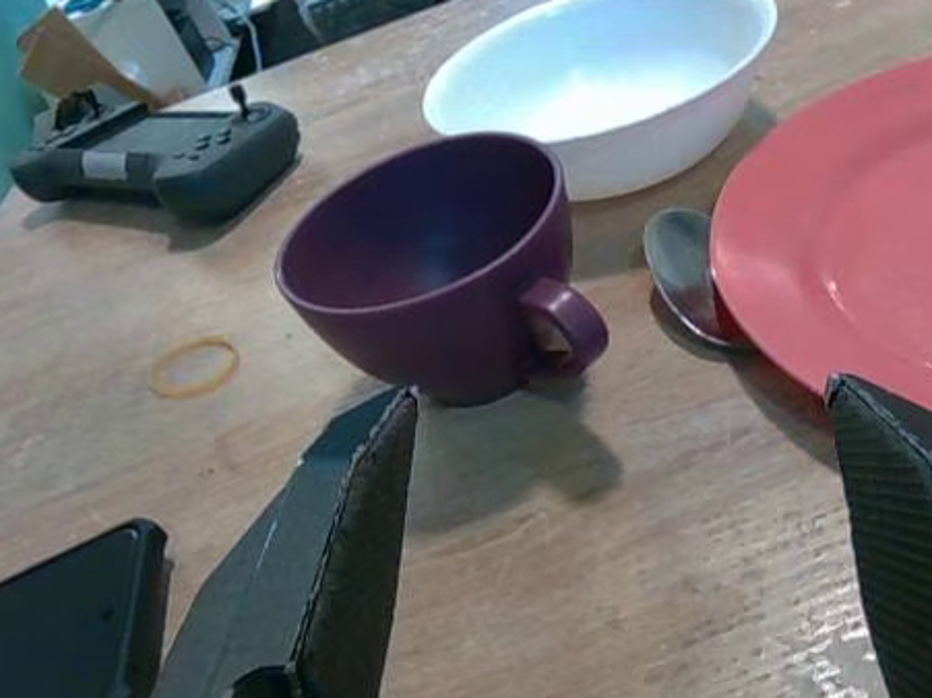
range the red plate located at 883,230 to the purple cup located at 428,265: 16.1 cm
the purple cup width, estimated: 8.2 cm
the purple cup depth (from camera): 31.4 cm
